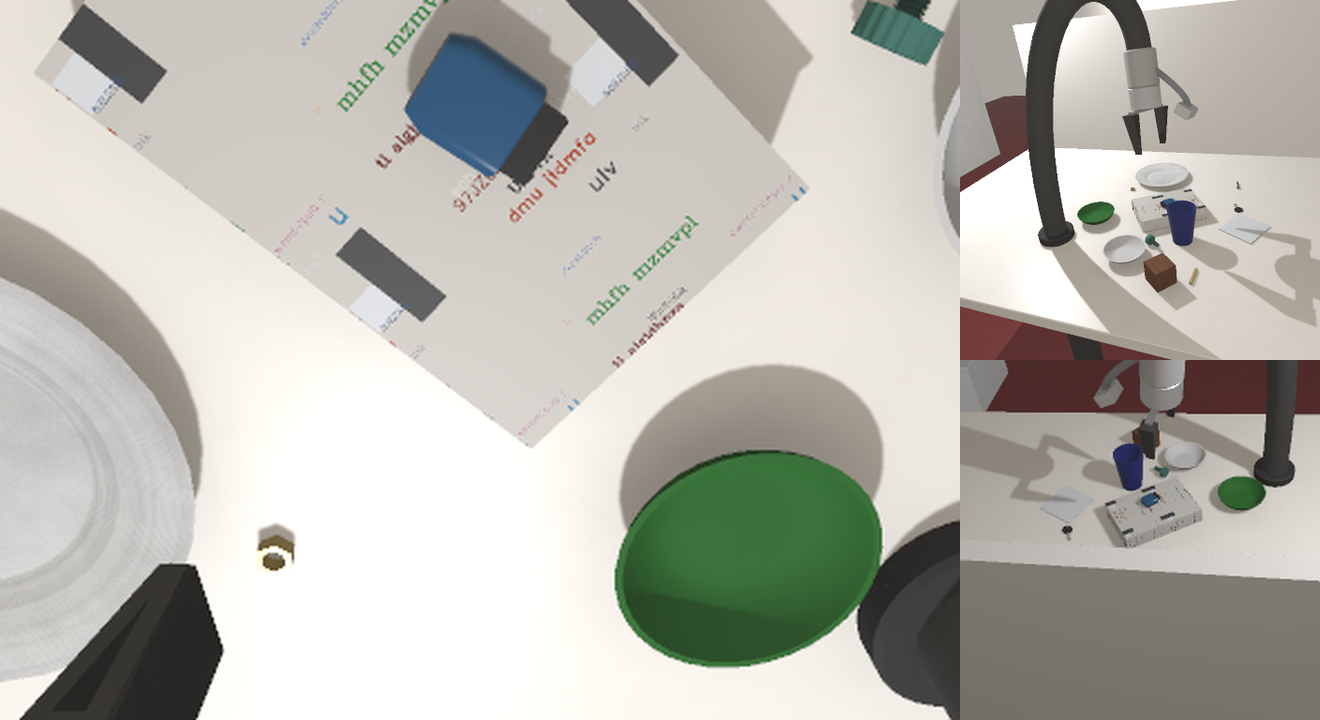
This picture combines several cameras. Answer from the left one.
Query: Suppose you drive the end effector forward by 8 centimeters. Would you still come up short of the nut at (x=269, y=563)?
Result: Yep
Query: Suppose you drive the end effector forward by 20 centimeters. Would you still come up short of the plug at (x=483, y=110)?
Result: Nope
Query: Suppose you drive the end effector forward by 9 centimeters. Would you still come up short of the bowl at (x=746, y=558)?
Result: Yep
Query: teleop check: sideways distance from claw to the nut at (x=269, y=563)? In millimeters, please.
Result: Left by 125 millimeters
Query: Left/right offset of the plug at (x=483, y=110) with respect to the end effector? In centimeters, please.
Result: Left by 3.5 centimeters
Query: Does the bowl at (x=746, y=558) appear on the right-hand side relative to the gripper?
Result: Yep
